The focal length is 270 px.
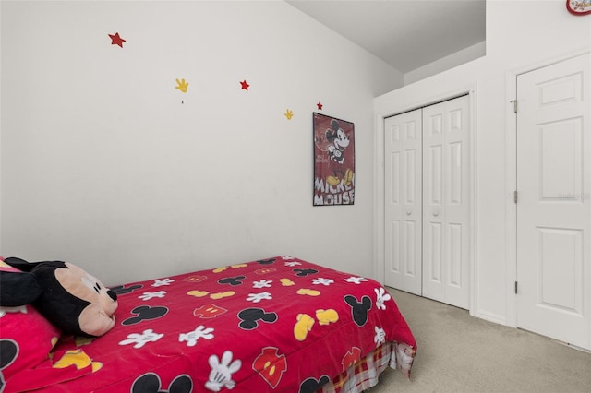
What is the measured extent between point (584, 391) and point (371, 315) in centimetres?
123

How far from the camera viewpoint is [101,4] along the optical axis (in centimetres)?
163

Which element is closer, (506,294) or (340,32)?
(506,294)

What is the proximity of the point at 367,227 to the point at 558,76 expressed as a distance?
81.3 inches

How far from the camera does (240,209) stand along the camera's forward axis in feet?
7.25

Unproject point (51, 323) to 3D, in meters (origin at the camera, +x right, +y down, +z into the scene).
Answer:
(-0.79, 0.41, 0.88)

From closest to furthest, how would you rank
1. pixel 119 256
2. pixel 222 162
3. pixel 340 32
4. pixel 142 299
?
1. pixel 142 299
2. pixel 119 256
3. pixel 222 162
4. pixel 340 32

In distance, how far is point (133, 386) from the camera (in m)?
0.78

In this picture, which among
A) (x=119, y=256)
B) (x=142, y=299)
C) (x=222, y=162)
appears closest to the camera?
(x=142, y=299)

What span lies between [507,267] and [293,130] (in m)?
2.14

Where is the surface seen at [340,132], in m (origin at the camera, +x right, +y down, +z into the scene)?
(0.48, -0.69, 2.94)

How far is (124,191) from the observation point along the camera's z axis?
171 cm

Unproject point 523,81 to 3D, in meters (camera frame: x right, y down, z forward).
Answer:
(1.78, -0.90, 2.14)

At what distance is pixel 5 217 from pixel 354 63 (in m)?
3.22

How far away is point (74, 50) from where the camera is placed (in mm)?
1553

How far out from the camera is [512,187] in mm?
2180

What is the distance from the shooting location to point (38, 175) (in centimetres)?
146

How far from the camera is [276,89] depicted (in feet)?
8.05

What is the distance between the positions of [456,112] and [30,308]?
10.3 ft

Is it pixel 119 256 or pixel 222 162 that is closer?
pixel 119 256

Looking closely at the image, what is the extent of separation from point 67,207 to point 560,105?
10.8 ft

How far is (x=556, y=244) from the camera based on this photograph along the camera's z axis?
1985 mm

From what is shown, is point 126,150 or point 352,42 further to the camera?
point 352,42
